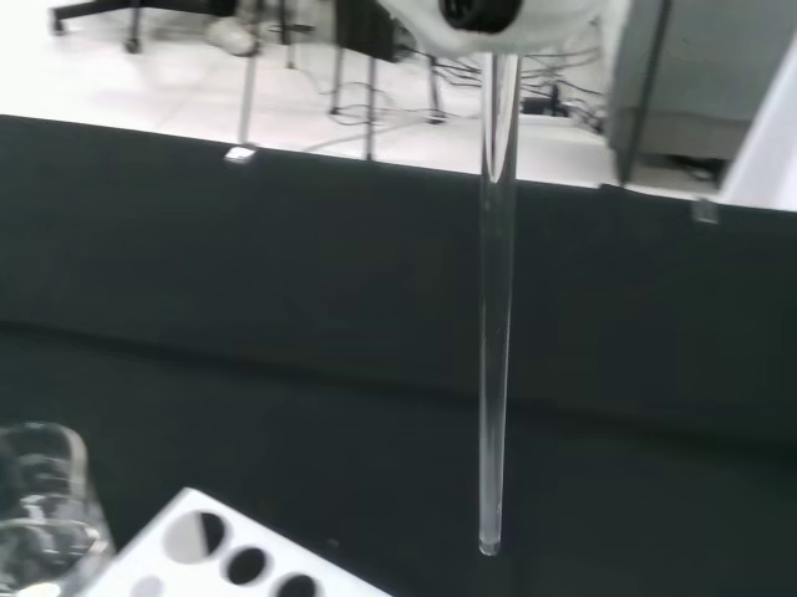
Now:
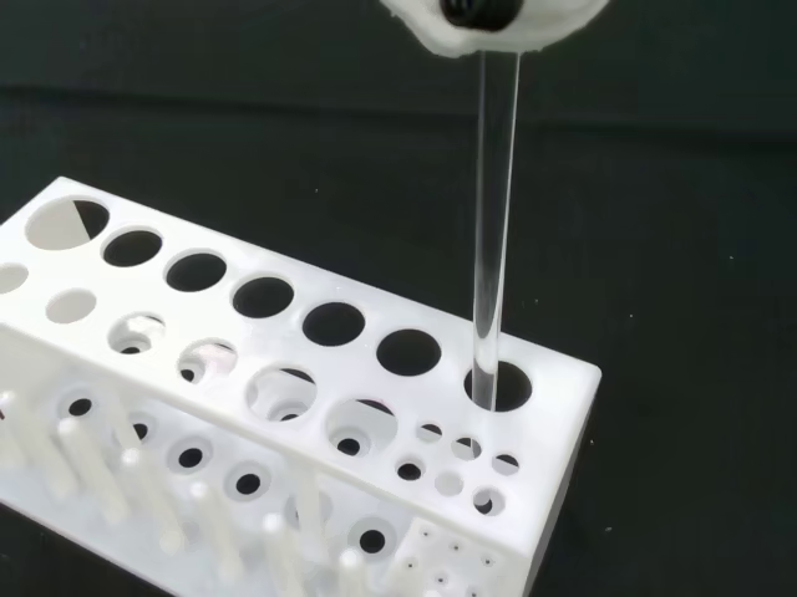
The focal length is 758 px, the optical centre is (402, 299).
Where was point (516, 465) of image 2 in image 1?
out of view
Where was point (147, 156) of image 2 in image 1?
[233, 417]
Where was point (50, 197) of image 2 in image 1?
[183, 509]
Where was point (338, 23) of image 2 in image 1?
[396, 292]
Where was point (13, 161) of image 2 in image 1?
[120, 414]
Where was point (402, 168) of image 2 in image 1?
[449, 445]
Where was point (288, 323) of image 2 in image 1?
out of view
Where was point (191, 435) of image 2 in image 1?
out of view
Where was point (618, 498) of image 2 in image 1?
out of view
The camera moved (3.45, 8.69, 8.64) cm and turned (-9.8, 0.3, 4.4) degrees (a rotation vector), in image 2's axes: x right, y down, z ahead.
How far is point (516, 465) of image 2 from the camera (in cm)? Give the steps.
Same point in image 1: out of view, so can't triangulate
Depth by eye ≈ 22.3 cm
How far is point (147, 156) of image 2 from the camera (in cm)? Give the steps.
Same point in image 1: (233, 417)
Lens distortion: small
Corrected for the turn = (233, 417) rotated by (9.8, -0.3, -4.4) degrees = (236, 299)
Parallax in y = 299 - 156 = 143 px
Pixels from centre = 299 - 299 = 0 px
Depth = (focal length × move down - pixels from centre × move ahead) / parallax = (758 × 8.69 - 0 × 8.64) / 143 = (6587.02 - 0) / 143 = 6587.02 / 143 = 46.1 cm
